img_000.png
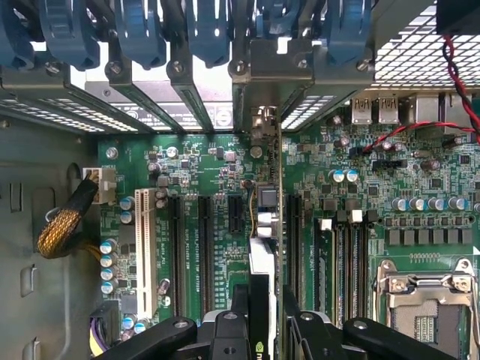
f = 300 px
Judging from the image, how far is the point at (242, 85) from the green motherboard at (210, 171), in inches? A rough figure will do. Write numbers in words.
Four inches.
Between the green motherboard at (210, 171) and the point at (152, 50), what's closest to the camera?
The point at (152, 50).
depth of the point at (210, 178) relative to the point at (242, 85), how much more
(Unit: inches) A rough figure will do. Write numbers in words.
Four inches.
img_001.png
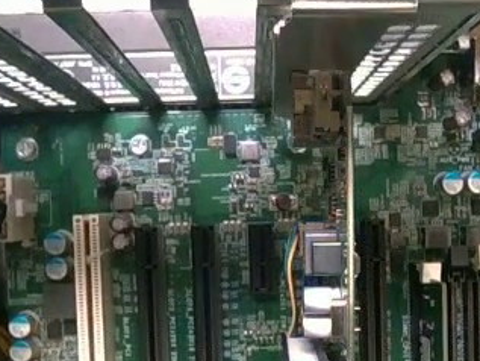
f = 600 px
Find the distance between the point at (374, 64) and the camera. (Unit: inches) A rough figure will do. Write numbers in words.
Seven inches.
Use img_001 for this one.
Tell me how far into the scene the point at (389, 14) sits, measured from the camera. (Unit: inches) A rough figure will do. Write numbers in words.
Five inches.
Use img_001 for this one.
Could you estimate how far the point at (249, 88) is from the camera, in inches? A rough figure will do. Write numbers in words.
Eight inches.
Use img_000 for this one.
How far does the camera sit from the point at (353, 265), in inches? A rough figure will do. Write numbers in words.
Eight inches.
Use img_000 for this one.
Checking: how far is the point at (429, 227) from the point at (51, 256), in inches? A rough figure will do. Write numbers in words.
Nine inches.
